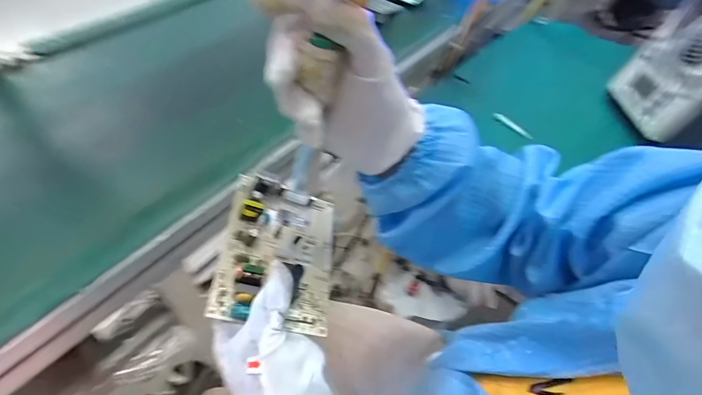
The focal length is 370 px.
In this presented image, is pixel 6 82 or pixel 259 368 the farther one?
pixel 6 82

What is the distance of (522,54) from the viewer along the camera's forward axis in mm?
844

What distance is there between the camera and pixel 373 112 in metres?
0.231

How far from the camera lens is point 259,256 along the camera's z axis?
12.66 inches

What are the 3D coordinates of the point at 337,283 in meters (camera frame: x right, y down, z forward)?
(-0.043, 0.262, 1.121)

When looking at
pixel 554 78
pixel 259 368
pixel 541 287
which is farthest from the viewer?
pixel 554 78

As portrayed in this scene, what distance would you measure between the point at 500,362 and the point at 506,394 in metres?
0.022

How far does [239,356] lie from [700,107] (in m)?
0.714

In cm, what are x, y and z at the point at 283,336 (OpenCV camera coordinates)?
(-4.8, 9.9, 26.0)

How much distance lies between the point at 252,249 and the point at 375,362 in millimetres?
274

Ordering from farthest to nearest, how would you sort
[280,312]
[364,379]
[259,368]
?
[364,379] → [280,312] → [259,368]

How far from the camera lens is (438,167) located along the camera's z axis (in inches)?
10.07

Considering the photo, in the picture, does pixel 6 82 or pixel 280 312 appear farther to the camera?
pixel 6 82

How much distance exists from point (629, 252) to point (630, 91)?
20.89 inches

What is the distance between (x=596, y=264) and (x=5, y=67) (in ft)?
2.648

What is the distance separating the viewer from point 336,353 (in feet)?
1.638

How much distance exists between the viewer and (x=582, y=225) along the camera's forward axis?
28.2 cm

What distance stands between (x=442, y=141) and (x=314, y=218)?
0.166m

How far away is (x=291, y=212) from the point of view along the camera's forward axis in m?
0.364

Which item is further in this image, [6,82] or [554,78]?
[554,78]

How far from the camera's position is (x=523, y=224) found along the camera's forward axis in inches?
13.19

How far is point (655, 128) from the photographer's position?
0.607 meters

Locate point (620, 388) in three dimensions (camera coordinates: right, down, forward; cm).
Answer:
(15.6, 11.0, 21.4)
